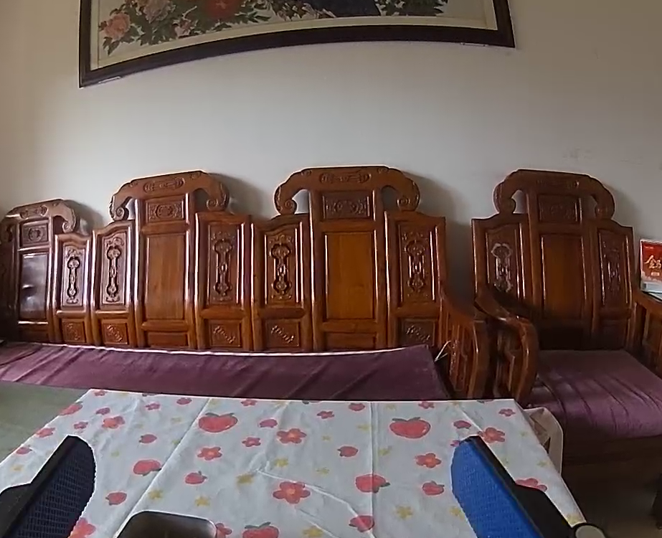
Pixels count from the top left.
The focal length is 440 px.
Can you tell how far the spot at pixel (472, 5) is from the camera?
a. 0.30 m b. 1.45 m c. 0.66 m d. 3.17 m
b
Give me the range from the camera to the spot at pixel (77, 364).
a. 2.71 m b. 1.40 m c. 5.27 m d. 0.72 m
b
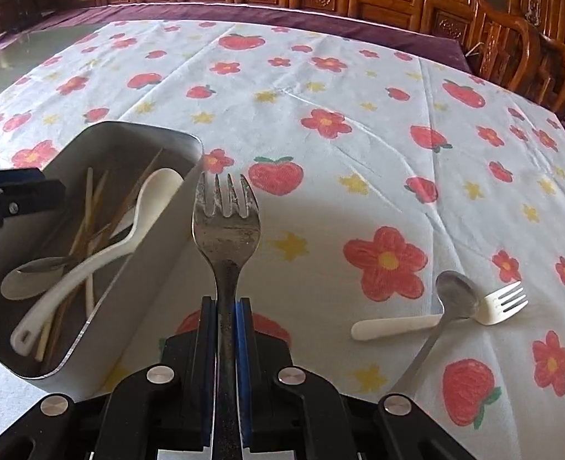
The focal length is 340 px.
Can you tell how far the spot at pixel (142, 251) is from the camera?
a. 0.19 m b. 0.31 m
a
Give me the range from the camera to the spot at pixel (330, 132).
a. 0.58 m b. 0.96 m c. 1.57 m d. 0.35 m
d
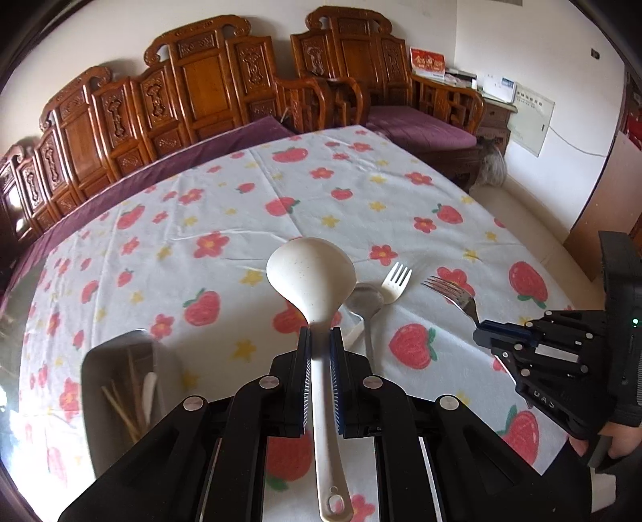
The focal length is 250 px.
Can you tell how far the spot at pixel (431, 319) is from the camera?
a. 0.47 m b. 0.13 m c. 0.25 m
c
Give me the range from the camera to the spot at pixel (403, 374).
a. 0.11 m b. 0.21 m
b
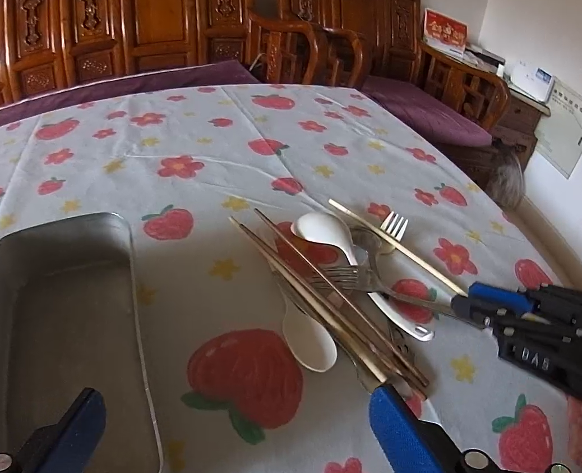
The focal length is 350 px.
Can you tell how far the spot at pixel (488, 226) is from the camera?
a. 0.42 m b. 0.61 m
a
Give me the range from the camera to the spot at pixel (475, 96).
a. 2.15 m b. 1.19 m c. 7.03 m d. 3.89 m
b
